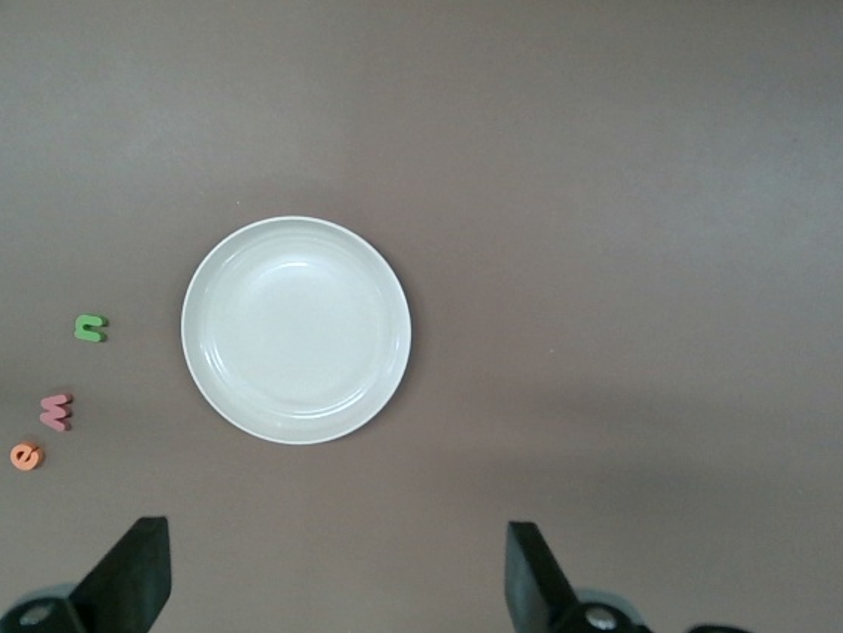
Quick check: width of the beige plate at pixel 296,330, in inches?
7.8 in
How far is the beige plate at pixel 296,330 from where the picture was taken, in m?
0.513 m
